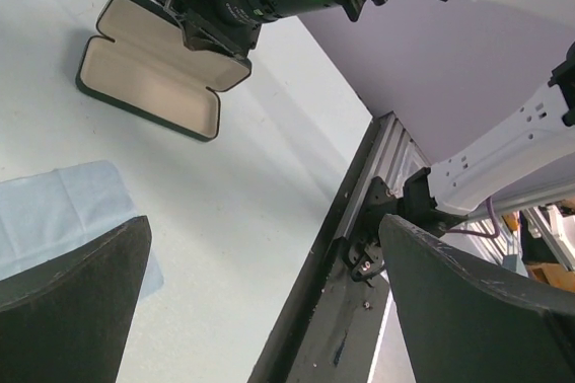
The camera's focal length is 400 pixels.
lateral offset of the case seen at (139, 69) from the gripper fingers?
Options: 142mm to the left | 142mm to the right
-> 142mm to the left
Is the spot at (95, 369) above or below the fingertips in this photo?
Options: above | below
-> below
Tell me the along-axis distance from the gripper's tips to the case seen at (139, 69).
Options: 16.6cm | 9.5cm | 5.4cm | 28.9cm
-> 28.9cm
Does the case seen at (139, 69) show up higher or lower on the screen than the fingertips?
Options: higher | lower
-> higher
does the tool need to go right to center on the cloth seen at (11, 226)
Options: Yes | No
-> No
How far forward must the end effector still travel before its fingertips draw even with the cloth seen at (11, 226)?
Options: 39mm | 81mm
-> 81mm
